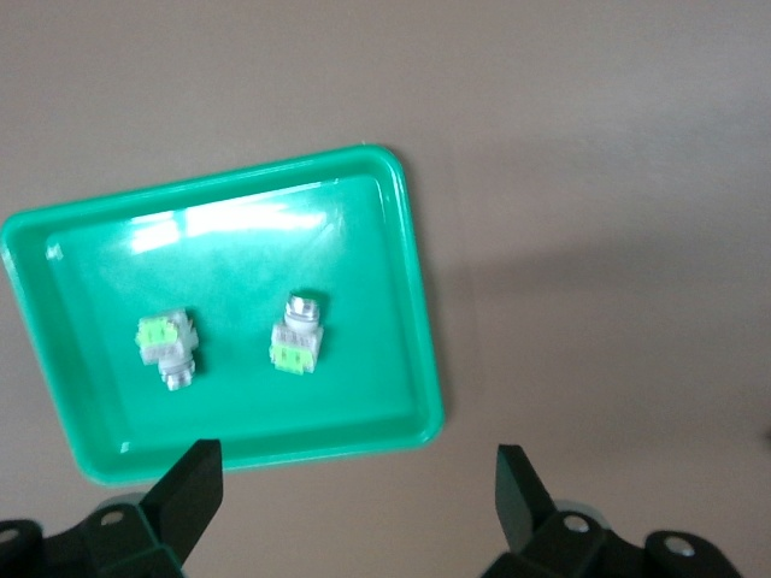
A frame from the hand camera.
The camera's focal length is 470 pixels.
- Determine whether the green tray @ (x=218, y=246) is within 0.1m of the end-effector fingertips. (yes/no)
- no
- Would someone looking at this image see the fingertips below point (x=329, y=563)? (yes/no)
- no
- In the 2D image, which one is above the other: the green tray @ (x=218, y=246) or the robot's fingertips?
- the green tray @ (x=218, y=246)
